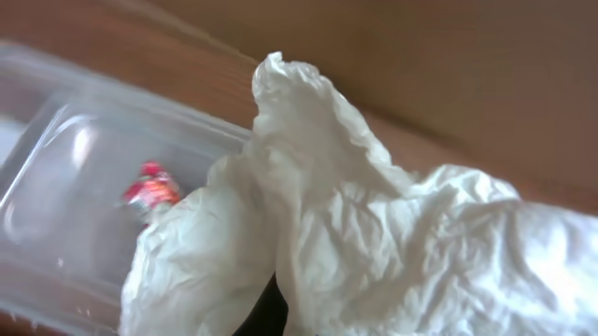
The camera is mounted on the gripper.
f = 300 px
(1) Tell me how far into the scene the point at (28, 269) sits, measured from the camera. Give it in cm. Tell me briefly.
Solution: Approximately 31.6 centimeters.
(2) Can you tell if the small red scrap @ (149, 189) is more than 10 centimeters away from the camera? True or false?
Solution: true
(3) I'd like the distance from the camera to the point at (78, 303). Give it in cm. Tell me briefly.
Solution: Estimated at 31.2 centimeters.
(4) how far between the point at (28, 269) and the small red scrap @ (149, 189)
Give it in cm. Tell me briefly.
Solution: Estimated: 15.5 centimeters.
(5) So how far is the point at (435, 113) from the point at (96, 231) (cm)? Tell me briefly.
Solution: Approximately 38.7 centimeters.
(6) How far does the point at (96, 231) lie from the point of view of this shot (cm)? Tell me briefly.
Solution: I'd say 32.8 centimeters.
